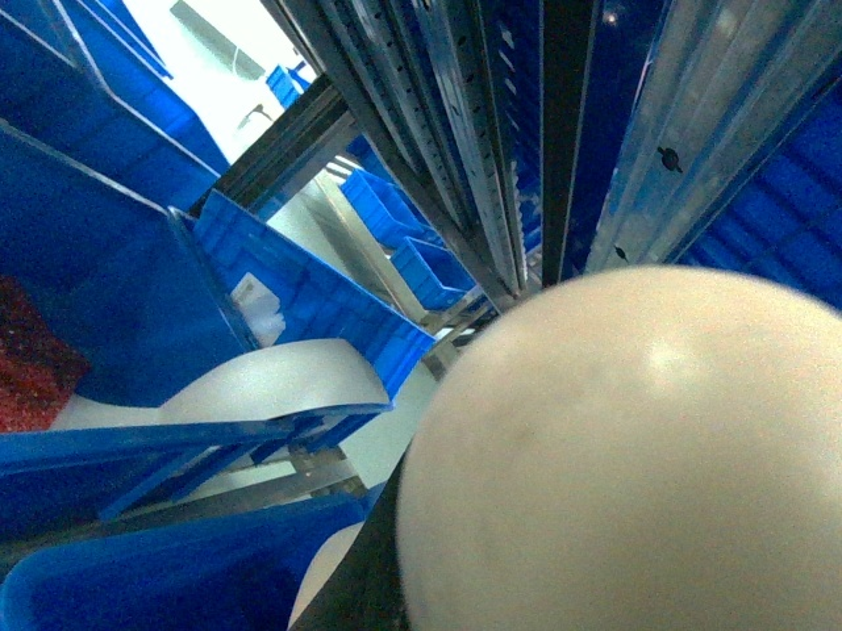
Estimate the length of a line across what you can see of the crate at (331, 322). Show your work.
Physical span ~ 36.2 cm
Edges: (193, 230), (408, 373)
Span in the image = sqrt((408 - 193)**2 + (373 - 230)**2) = 258 px
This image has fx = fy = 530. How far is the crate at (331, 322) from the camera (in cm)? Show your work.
Depth = focal length * physical span / span in the image = 530 * 36.2 / 258 = 74.4 cm
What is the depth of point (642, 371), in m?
0.060
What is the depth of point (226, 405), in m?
0.560
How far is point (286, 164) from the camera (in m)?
0.863
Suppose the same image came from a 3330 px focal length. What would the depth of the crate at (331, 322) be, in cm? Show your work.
Depth = focal length * physical span / span in the image = 3330 * 36.2 / 258 = 467.2 cm
